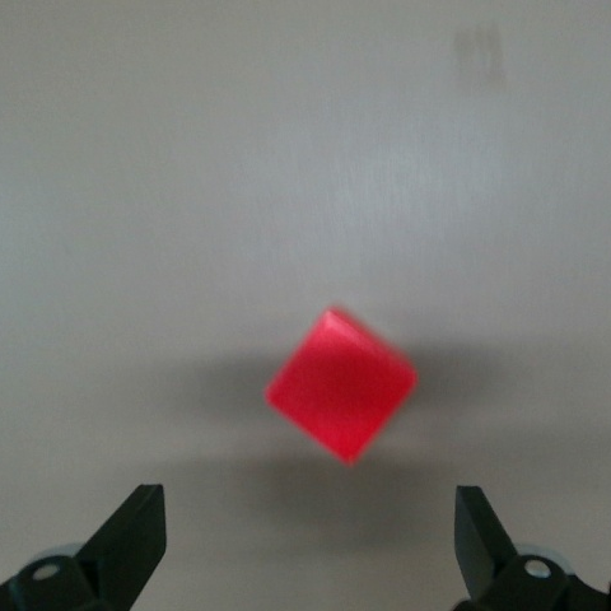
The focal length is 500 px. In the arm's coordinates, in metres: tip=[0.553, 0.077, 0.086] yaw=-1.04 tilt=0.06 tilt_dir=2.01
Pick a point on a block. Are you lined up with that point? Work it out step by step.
Block: pixel (341, 385)
Going straight down, the gripper lands at: (325, 446)
Offset right in the image ≈ 0.008 m
Offset up in the image ≈ 0.027 m
Image right, in the arm's axes = (cos(yaw), sin(yaw)) = (cos(-1.04), sin(-1.04)) = (0.506, -0.862)
Image up, in the arm's axes = (-sin(yaw), cos(yaw)) = (0.862, 0.506)
Move = offset right × image right + offset up × image up = 0.008 × (0.506, -0.862) + 0.027 × (0.862, 0.506) = (0.027, 0.007) m
New position = tip + move = (0.553, 0.077) + (0.027, 0.007) = (0.580, 0.084) m
Length of the move = √(0.027² + 0.007²) = 0.028 m
Lined up (within 0.02 m)? 0.028 ≥ 0.02, so no
